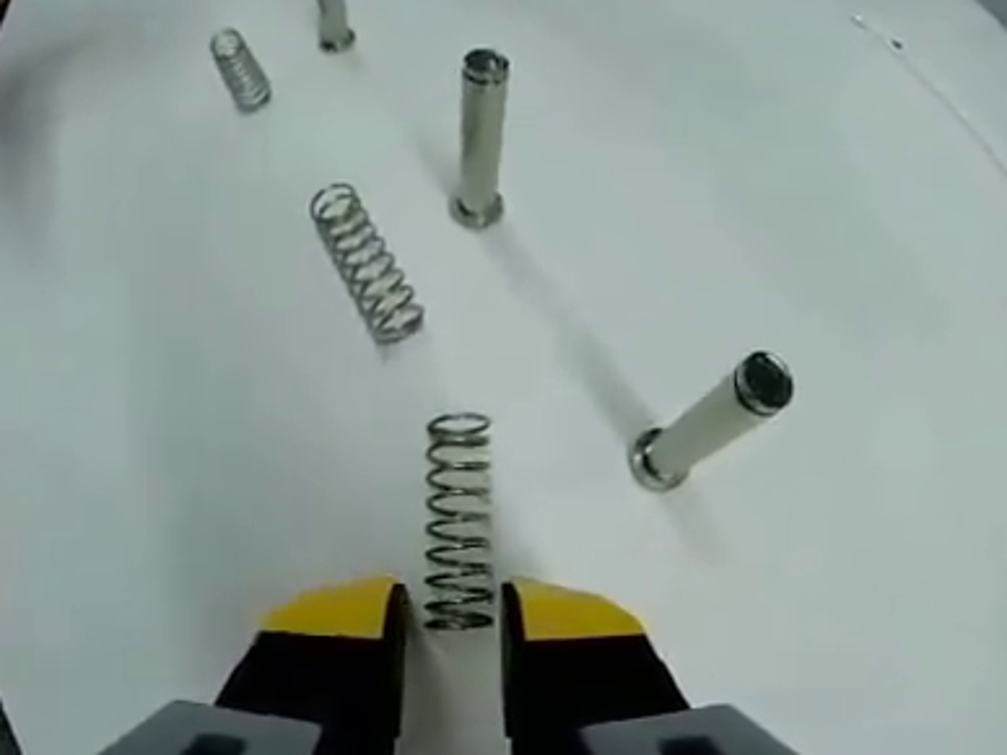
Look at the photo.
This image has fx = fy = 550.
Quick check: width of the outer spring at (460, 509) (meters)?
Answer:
0.016m.
